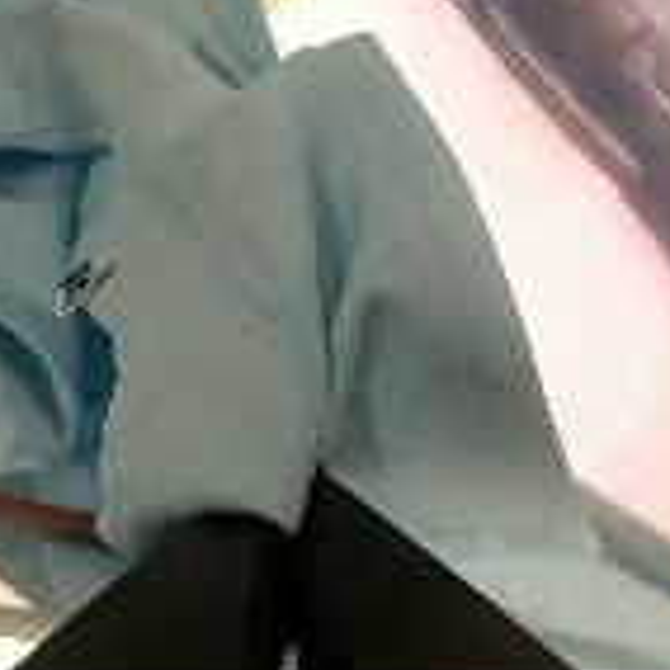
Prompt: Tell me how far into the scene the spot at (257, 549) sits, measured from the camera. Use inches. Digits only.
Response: 5.3

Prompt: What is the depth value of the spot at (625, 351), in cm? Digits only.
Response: 60.4

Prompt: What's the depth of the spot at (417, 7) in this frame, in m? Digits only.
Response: 0.532

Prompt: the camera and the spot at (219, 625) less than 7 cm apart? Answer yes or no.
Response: No.

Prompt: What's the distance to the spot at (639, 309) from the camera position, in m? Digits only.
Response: 0.602

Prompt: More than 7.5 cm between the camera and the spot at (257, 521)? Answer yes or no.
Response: Yes.

